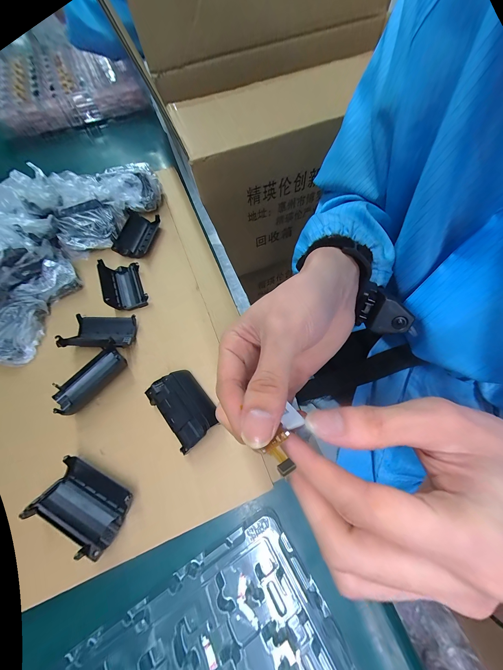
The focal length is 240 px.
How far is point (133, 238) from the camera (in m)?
0.332
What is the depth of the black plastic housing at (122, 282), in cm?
30.1
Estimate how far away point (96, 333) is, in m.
0.255
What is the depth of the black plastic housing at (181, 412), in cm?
23.2
